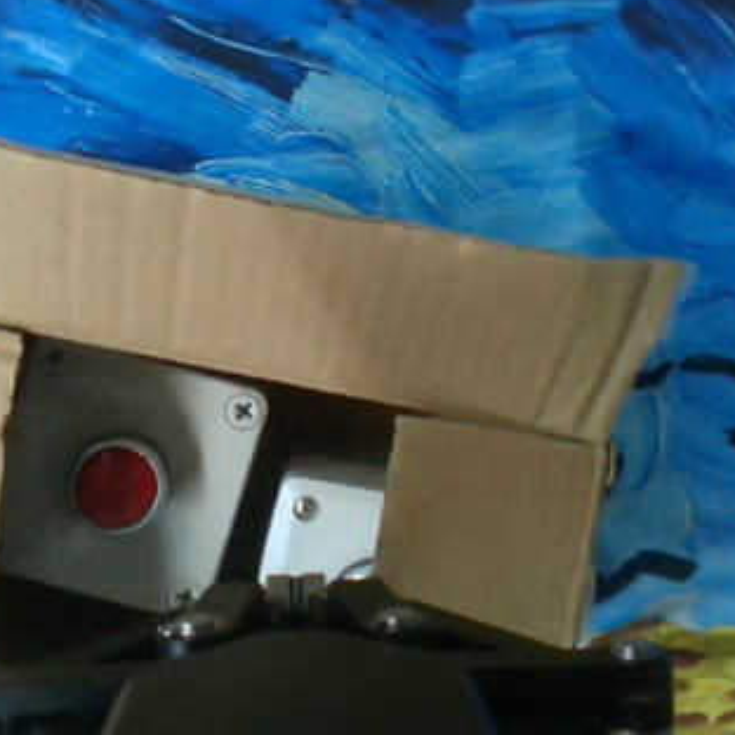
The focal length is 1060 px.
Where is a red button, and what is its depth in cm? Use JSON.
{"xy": [116, 479], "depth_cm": 31.3}
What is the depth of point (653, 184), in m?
0.41
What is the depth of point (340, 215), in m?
0.24
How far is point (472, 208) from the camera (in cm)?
41.1
